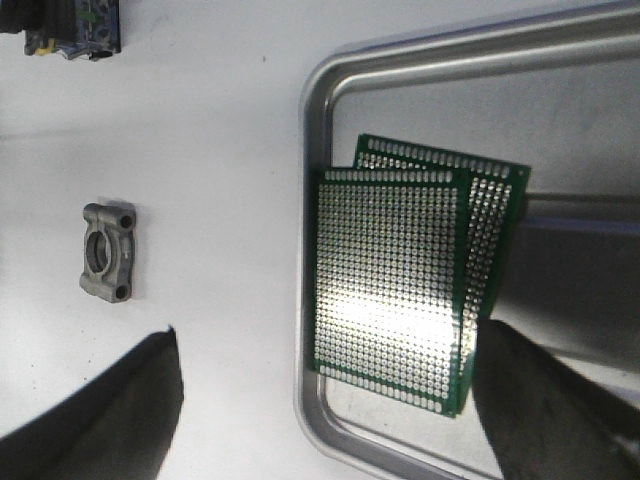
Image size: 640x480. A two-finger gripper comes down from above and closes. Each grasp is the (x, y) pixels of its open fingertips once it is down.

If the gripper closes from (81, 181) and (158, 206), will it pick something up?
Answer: No

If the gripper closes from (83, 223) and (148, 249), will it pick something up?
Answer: Yes

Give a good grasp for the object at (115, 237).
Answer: [[78, 229], [153, 264]]

